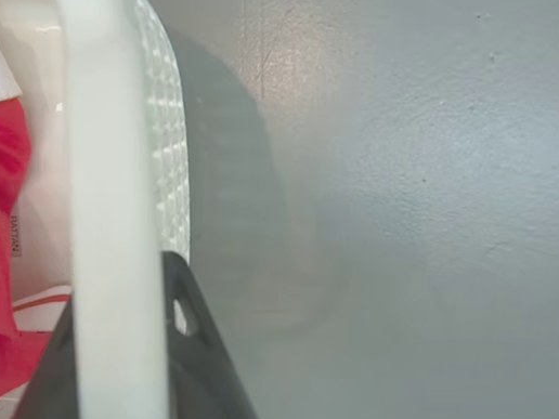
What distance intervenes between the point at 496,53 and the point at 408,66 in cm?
2.8

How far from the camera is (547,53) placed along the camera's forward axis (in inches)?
8.00

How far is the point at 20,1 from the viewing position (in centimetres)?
18.1

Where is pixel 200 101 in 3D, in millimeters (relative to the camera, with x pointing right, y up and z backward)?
(-31, 43, -210)

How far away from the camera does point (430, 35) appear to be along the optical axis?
0.667 ft

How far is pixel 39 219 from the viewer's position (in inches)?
8.13

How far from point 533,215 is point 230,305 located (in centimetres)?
11.6

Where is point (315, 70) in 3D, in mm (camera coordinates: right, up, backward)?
(13, 52, -207)

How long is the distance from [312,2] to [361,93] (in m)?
0.038

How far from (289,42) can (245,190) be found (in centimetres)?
5.8

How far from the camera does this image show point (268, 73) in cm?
20.7

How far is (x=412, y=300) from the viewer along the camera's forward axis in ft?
0.728

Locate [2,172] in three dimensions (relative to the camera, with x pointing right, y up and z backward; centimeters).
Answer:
(-10.6, 1.4, -18.9)

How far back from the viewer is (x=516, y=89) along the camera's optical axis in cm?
20.6

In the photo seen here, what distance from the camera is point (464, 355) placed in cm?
22.5

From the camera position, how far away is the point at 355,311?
0.224 meters

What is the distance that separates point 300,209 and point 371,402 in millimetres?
85

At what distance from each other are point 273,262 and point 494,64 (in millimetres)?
106
